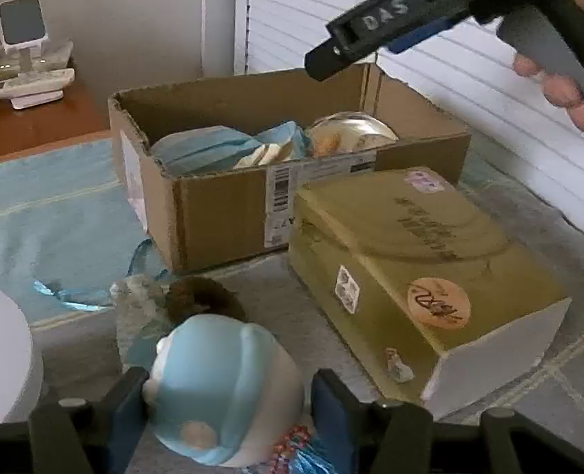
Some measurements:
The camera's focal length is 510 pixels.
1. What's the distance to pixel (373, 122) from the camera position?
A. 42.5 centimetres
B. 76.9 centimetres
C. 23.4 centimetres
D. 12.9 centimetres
A
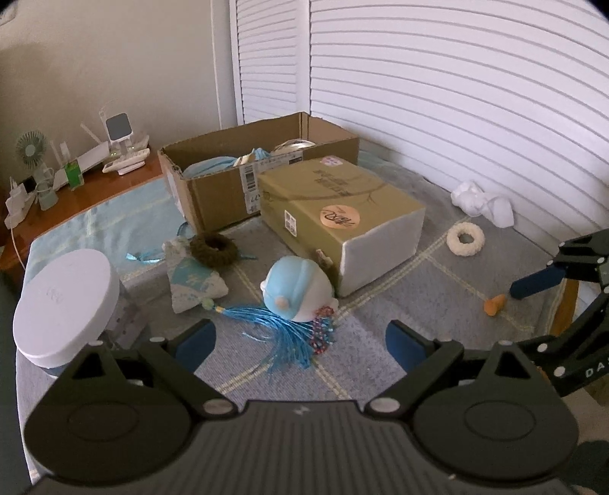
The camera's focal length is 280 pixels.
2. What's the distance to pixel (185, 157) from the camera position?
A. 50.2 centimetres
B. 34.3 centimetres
B
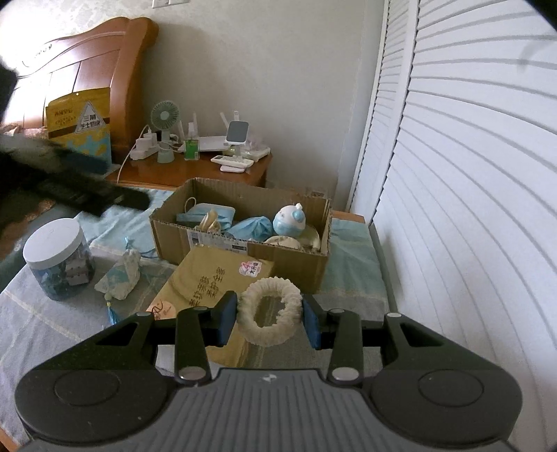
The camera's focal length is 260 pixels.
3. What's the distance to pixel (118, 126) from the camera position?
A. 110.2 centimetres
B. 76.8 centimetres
B
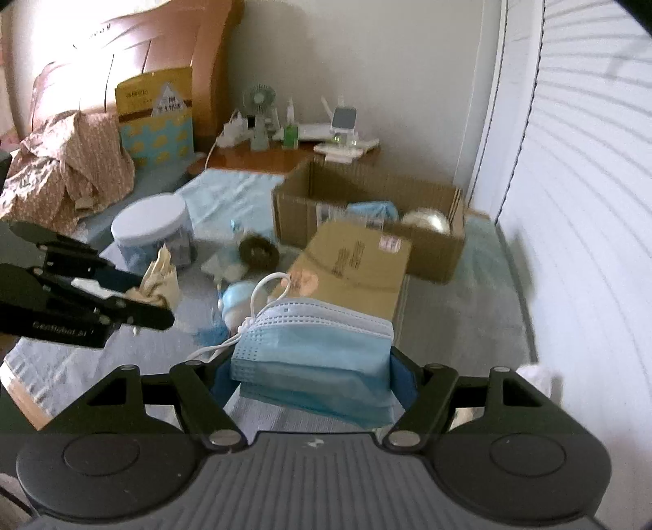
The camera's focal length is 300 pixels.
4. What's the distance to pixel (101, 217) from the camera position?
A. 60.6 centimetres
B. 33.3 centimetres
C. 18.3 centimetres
A
